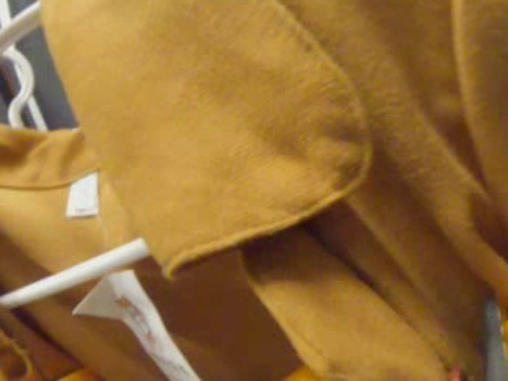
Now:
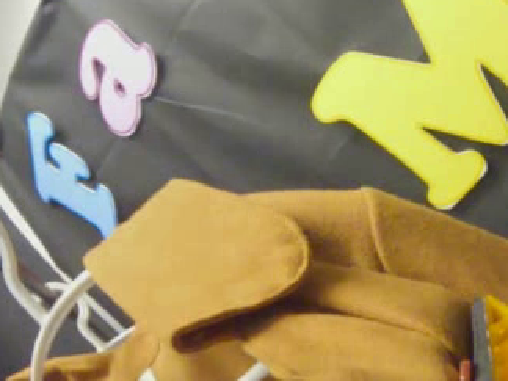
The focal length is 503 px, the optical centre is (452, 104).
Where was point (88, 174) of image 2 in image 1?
out of view
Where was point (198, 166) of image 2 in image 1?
out of view
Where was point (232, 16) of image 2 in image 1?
out of view
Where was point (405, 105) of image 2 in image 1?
hidden
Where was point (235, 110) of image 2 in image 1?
out of view
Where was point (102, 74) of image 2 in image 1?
out of view
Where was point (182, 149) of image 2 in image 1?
out of view
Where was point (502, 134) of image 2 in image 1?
out of view
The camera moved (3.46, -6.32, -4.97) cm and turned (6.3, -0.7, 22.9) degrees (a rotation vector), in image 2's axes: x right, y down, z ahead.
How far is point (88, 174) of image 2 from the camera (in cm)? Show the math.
Same point in image 1: out of view, so can't triangulate
Depth by eye ~ 86.4 cm
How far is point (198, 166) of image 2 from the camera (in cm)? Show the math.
Same point in image 1: out of view, so can't triangulate
Depth by eye ~ 80.4 cm
